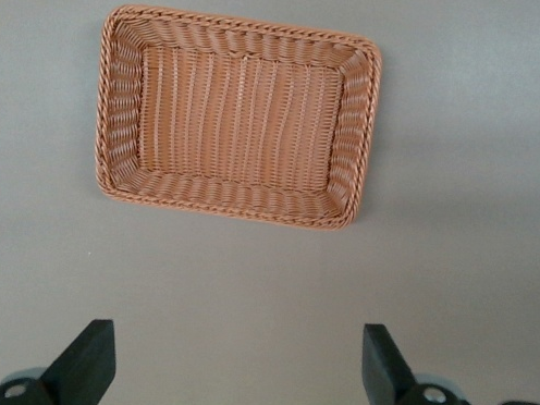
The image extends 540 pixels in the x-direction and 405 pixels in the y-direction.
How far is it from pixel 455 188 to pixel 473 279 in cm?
14.0

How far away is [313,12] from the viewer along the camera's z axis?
1.809 ft

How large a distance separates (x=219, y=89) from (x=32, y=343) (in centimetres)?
49.5

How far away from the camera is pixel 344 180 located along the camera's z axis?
55.8 cm

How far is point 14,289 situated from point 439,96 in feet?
2.256

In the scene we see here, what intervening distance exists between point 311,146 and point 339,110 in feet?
0.201

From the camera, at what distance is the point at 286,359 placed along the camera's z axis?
662 mm

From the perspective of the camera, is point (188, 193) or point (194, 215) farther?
point (194, 215)

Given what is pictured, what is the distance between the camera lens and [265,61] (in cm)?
56.3

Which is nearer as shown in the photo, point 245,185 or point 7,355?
point 245,185

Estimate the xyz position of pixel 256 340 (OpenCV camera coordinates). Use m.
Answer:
(-0.021, 0.212, 0.656)

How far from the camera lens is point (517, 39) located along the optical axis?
1.817 ft

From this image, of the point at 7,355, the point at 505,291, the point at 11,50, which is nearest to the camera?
the point at 11,50

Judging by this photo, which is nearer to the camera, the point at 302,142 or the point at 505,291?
the point at 302,142

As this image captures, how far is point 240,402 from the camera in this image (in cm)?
68.0

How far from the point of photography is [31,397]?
105 millimetres

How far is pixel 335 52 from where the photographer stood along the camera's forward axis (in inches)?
20.75

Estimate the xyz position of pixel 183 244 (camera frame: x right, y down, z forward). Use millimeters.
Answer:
(-128, 62, 625)

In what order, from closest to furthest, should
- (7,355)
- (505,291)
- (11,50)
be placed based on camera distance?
(11,50) < (505,291) < (7,355)

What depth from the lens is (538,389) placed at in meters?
0.662

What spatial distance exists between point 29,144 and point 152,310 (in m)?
0.304

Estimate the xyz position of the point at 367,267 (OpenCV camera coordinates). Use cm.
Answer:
(14.3, 9.5, 62.7)

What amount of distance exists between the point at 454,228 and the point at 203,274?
374mm
